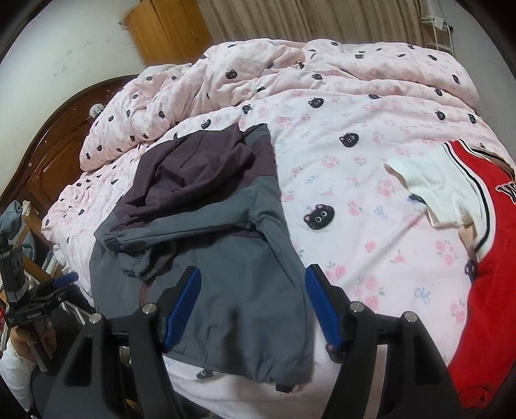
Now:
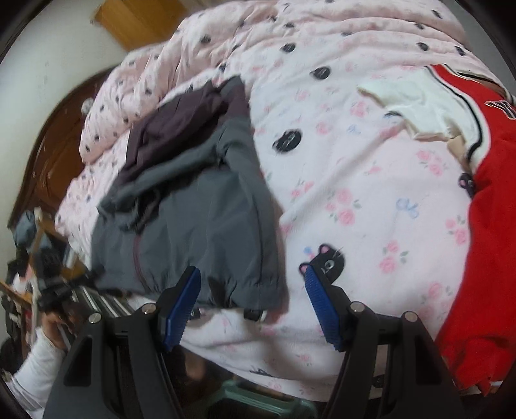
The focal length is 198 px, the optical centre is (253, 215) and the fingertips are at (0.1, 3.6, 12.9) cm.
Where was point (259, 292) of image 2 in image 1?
[297, 370]
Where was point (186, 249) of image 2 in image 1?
[208, 315]
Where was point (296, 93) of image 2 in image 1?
[324, 158]
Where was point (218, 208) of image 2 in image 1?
[255, 286]
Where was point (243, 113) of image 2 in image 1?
[272, 172]
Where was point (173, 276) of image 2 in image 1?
[189, 338]
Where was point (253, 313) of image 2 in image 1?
[287, 387]
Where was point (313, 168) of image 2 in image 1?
[344, 251]
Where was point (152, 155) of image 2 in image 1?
[171, 200]
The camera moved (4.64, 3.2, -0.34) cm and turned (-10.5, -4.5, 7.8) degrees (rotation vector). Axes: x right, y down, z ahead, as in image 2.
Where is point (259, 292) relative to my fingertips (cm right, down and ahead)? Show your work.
Match in image 1: (297, 370)
Lens distortion: too large to triangulate
Depth by eye ≈ 11.8 cm
Right of the camera ≈ 0.4 cm
Down from the camera ≈ 4.8 cm
From the fingertips = (right, down, depth) - fingertips = (0.4, 4.8, 11.8) - (0.1, 3.6, 12.9) = (0.3, 1.2, -1.1) cm
Would closing now pinch that exact spot? yes
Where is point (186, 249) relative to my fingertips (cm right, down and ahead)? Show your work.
Match in image 1: (208, 315)
Lens distortion: large, but it mostly cancels out here
Corrected for the turn = (208, 315) rotated by (10.5, 4.5, -7.8) degrees = (237, 276)
Parallax in x = 237 - 186 = 51 px
Pixels from centre = 237 - 253 = -16 px
Depth = (focal length × move right - pixels from centre × move ahead) / parallax = (198 × 4.64 - (-16) × (-0.34)) / 51 = (918.72 - 5.44) / 51 = 913.28 / 51 = 17.9 cm
Right of the camera ≈ -6.3 cm
Down from the camera ≈ 3.2 cm
From the fingertips = (right, down, depth) - fingertips = (-6.3, 3.2, 17.9) - (0.1, 3.6, 12.9) = (-6.4, -0.4, 5.0) cm
Would closing now pinch that exact spot? no
